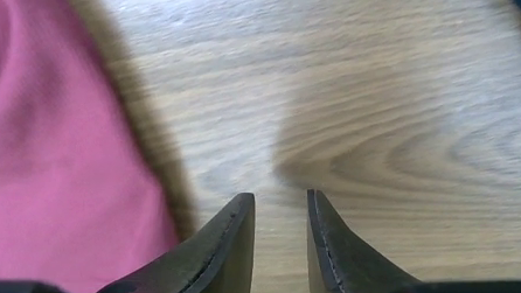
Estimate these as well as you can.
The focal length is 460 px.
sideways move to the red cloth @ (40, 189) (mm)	left: 101
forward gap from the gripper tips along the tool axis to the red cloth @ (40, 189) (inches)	1.1
